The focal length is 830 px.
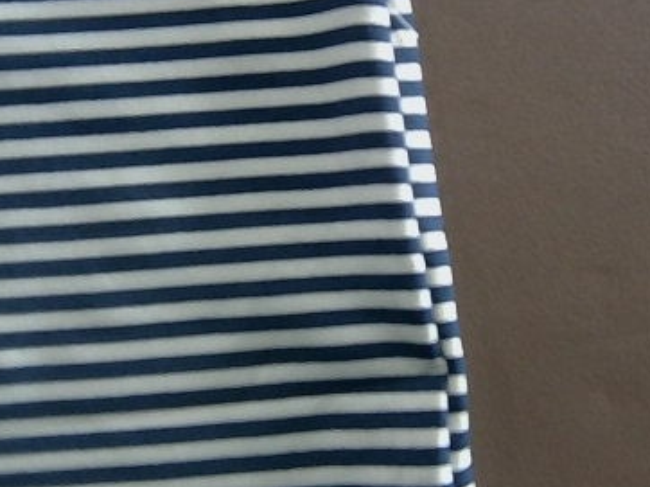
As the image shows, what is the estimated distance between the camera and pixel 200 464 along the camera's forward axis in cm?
16.0

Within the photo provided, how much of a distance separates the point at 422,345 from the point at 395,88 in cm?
4.9

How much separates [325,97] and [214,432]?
67 millimetres

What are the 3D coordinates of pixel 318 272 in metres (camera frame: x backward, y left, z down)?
(-0.160, 0.001, 0.005)

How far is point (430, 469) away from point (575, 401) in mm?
31

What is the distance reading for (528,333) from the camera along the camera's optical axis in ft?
0.525

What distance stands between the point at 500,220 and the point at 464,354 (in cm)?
2.7

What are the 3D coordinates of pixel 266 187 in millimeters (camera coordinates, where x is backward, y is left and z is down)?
(-160, 11, -11)

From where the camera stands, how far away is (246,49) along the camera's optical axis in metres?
0.161

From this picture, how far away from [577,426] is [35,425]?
0.337ft

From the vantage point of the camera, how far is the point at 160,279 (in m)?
0.161

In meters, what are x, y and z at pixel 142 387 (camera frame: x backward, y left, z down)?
(-0.161, 0.034, 0.027)

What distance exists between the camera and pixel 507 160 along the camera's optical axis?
159mm

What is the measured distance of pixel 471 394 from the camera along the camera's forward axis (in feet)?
0.526

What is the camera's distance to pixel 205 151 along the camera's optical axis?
6.34 inches

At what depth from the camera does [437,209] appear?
16.0 cm

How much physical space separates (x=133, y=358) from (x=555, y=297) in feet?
0.267

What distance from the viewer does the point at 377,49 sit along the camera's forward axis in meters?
0.158
